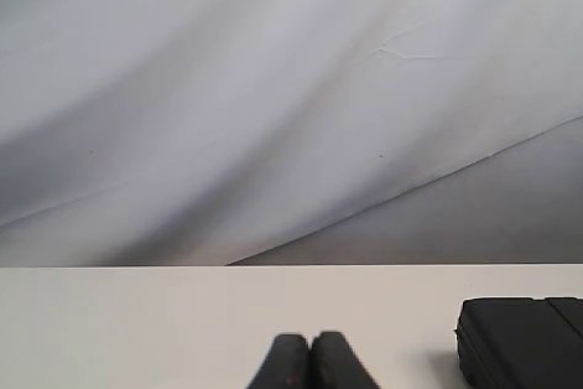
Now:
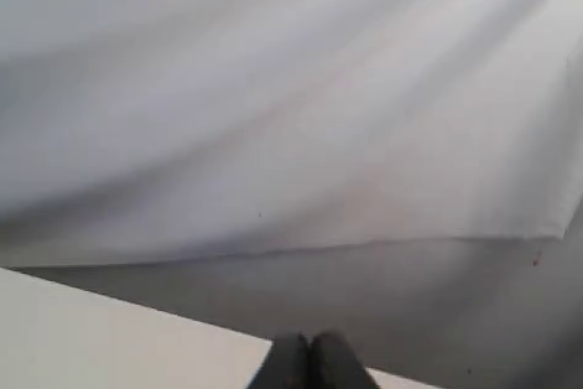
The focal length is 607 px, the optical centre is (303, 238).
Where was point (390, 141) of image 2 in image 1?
[491, 31]
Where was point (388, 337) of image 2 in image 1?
[558, 242]
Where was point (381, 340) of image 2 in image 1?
[552, 246]
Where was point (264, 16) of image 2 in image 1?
out of view
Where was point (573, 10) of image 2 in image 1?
out of view
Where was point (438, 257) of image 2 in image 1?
out of view
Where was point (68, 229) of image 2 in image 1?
[211, 230]
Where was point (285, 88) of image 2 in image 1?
[364, 18]
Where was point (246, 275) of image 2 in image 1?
[388, 222]
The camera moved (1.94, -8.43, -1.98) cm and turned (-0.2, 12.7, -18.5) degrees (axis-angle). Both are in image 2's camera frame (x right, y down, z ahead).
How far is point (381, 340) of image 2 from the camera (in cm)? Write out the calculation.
Same point in image 1: (552, 246)
Lens distortion: small
With the camera's turn undone = (552, 246) rotated by (0.2, -12.7, 18.5) degrees = (394, 297)
Disparity in y = 297 − 340 = -43 px
Pixels from centre = 297 − 238 = 59 px
Depth = (focal length × move down − pixels from centre × move ahead) / disparity = (607 × (-8.43) − 59 × (-1.98)) / (-43) = (-5117.01 − (-116.82)) / (-43) = -5000.19 / (-43) = 116.3 cm
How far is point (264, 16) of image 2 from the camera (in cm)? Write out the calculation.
Same point in image 1: out of view, so can't triangulate
Depth ≈ 86.5 cm
